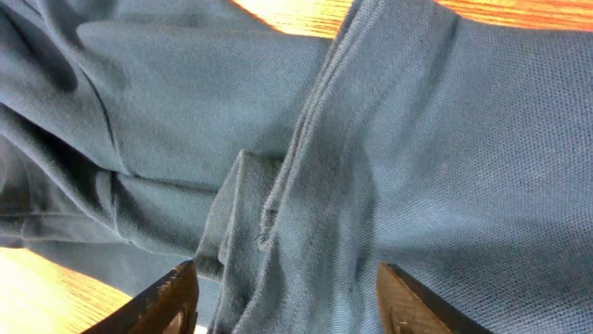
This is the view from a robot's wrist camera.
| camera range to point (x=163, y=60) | 0.169 metres |
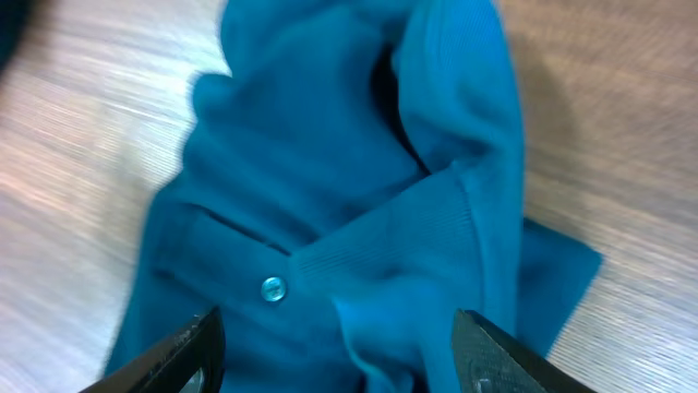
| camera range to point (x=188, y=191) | 0.187 metres |
